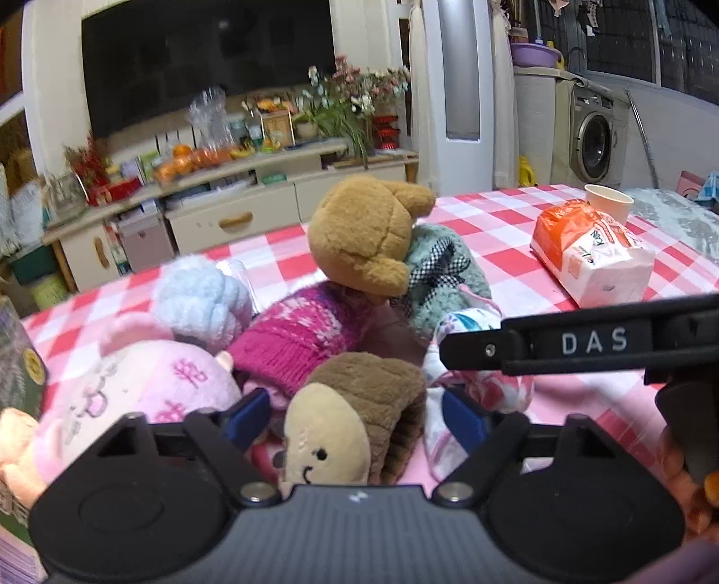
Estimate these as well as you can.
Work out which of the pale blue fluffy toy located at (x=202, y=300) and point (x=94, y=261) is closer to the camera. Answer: The pale blue fluffy toy located at (x=202, y=300).
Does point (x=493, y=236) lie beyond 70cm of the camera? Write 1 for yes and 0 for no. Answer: 0
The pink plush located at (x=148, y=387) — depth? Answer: About 10.9cm.
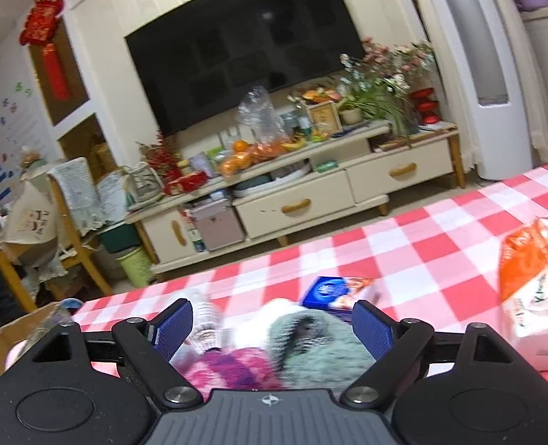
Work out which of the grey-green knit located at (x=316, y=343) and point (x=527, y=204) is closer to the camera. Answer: The grey-green knit located at (x=316, y=343).
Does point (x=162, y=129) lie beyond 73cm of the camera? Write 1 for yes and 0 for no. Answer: 1
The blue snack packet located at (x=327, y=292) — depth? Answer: About 29.8cm.
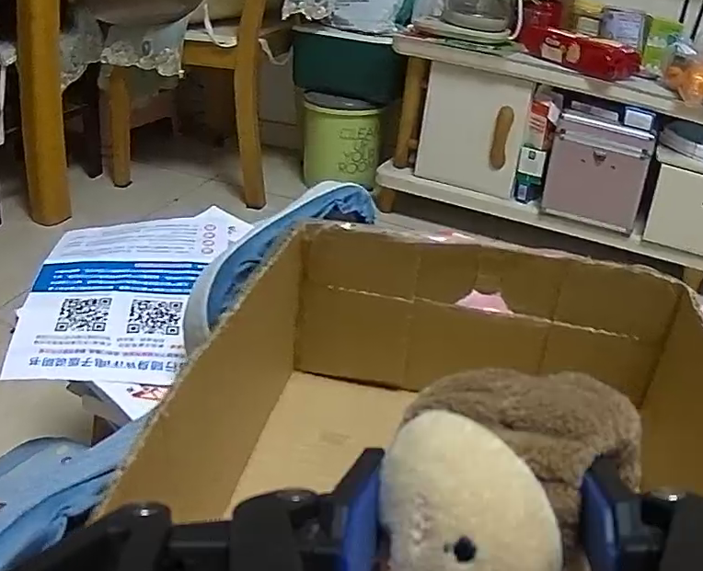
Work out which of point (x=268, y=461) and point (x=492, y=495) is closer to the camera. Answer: Point (x=492, y=495).
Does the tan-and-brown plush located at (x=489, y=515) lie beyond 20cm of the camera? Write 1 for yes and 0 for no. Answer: 0
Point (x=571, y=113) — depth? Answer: About 125.2cm.
